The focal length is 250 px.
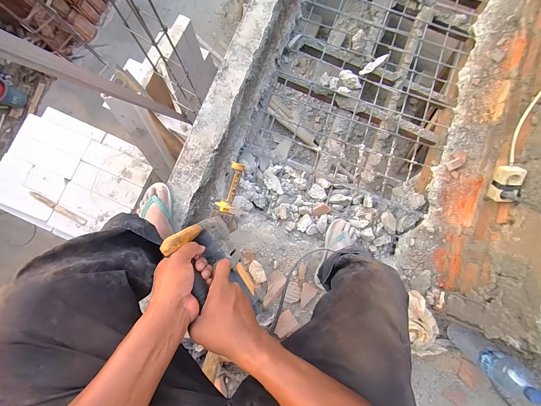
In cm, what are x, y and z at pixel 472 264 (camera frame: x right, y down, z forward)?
(65.6, 20.0, 80.2)

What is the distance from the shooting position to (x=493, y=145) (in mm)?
920

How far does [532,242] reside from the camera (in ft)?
2.160

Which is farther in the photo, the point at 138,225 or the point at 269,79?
the point at 269,79

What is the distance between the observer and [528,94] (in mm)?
854

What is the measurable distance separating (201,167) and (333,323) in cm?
65.7

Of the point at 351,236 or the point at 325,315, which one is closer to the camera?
the point at 325,315

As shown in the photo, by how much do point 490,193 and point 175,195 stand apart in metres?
1.016

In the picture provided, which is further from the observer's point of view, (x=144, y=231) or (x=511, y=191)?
(x=511, y=191)

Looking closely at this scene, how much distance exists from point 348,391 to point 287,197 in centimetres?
74.0

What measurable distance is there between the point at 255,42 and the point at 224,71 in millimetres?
167

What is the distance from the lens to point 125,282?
43.3 centimetres

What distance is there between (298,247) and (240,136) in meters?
0.499

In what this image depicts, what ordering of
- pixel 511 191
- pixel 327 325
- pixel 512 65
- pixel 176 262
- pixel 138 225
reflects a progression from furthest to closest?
pixel 512 65 → pixel 511 191 → pixel 138 225 → pixel 327 325 → pixel 176 262

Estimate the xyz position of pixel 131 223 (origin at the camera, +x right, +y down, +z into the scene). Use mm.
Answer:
(-335, 48, 593)

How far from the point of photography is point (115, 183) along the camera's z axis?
6.739ft

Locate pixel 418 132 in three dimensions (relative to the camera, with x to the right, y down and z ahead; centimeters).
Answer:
(66.4, -31.6, 110.8)

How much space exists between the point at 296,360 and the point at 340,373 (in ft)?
0.274

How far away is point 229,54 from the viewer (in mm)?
916

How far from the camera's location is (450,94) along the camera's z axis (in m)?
1.161

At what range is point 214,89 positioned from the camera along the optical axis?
2.962 feet

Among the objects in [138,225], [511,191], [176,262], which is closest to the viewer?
[176,262]

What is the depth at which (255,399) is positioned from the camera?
37.5 cm
